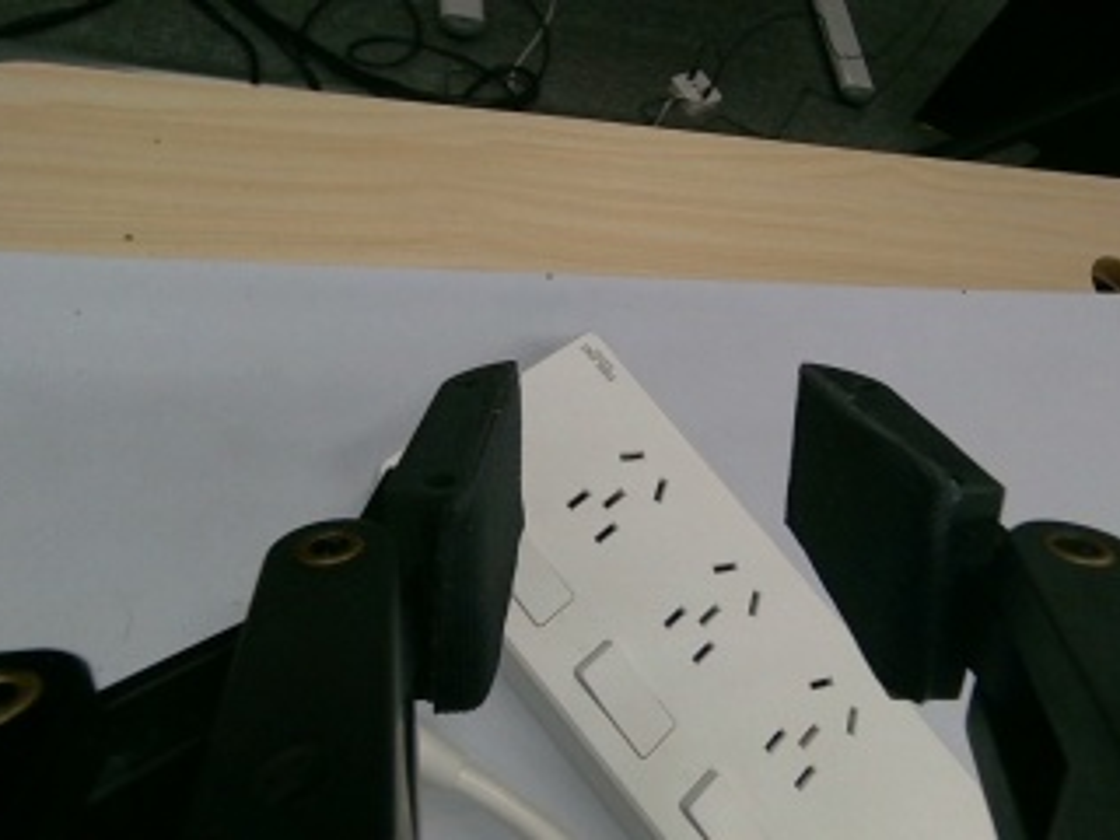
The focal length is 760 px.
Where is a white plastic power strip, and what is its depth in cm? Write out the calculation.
Pixel: (691, 673)
Edge pixels: (575, 755), (796, 571)
Size in the image = √((796 - 575)² + (755 - 571)²) = 288 px
Actual size ≈ 8.6 cm
Distance = focal length × actual size / size in the image = 760 × 8.6 / 288 = 22.7 cm
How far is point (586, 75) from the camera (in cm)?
118.6
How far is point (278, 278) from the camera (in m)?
0.252
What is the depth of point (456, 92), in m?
1.097
